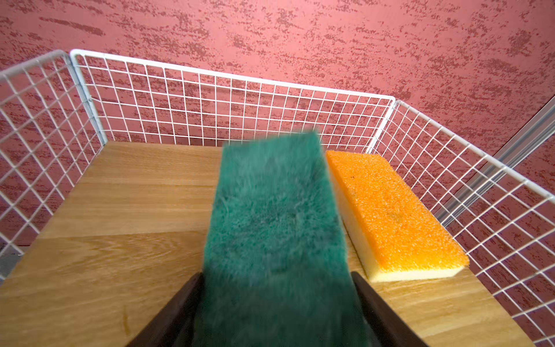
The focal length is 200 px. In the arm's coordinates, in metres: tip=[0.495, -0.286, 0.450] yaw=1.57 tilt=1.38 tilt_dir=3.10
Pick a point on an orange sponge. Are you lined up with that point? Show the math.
Orange sponge: pixel (393, 216)
Going straight down, the gripper lands at: (265, 305)
Error right in the picture: about 0.094 m
Error up in the picture: about 0.054 m
Picture right, in the arm's axes = (cos(yaw), sin(yaw)) = (cos(1.57), sin(1.57)) = (0.001, 1.000)
Picture up, in the arm's axes = (-sin(yaw), cos(yaw)) = (-1.000, 0.001)
Move = error right * picture right + error up * picture up = 0.094 * (0.001, 1.000) + 0.054 * (-1.000, 0.001) = (-0.054, 0.094) m
Goal = tip + move = (0.495, -0.286) + (-0.054, 0.094) = (0.441, -0.192) m
Length of the move = sqrt((-0.054)^2 + 0.094^2) = 0.108 m
Lined up (within 0.02 m)? 0.108 >= 0.02, so no
